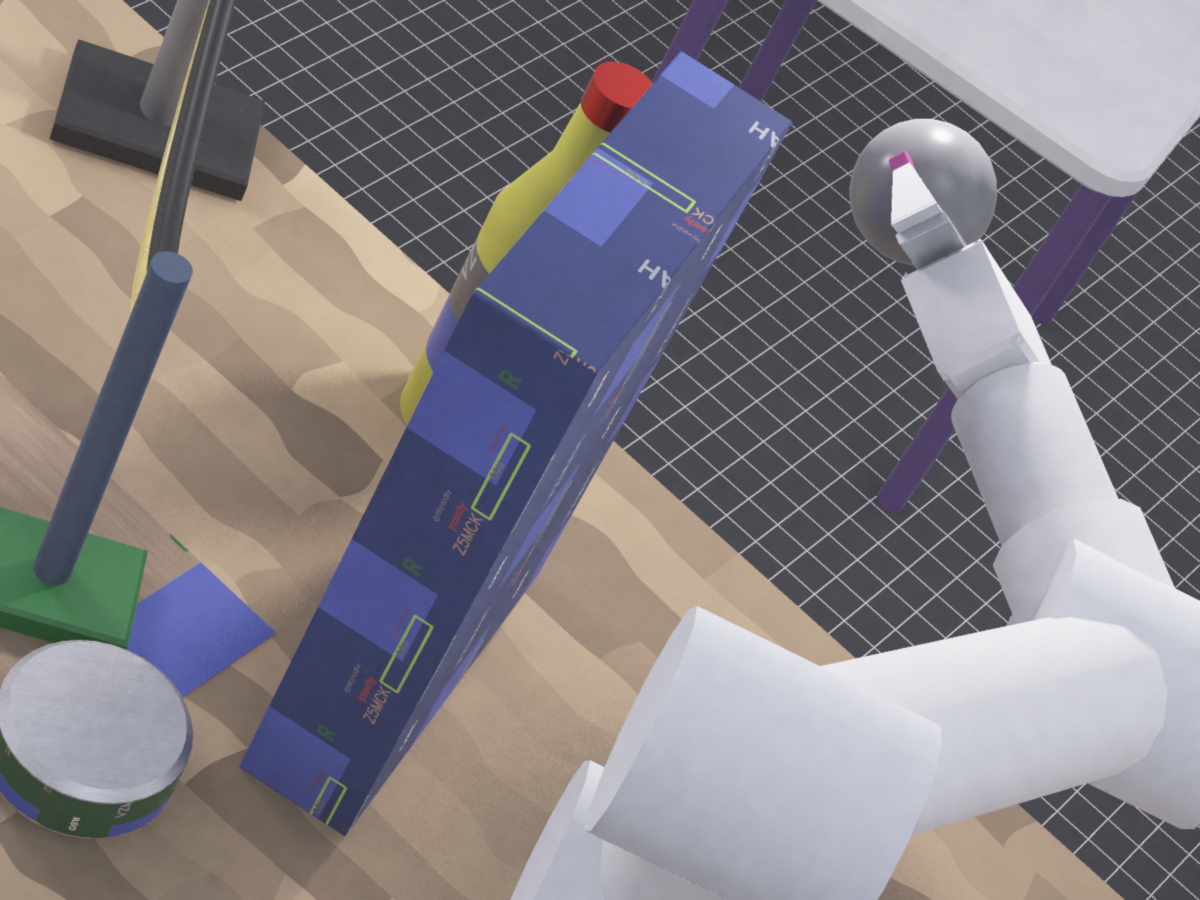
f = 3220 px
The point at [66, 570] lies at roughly 1.42 metres from the camera.
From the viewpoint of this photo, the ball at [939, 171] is 1.43 metres away.
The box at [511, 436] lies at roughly 1.24 metres from the camera.
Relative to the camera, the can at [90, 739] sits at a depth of 1.36 metres.
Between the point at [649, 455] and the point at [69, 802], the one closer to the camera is the point at [69, 802].
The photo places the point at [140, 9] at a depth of 3.14 metres.
